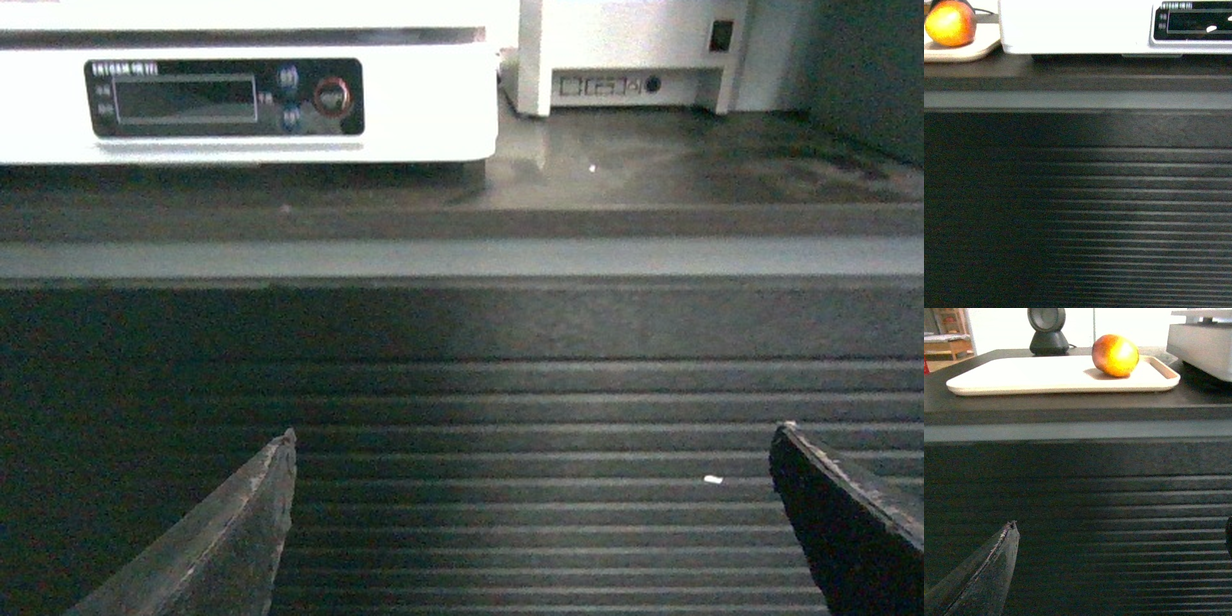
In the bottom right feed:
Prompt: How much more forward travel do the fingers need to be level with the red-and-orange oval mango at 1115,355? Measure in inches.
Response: 12.5 in

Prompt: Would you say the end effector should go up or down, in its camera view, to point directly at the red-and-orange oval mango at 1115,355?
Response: Up

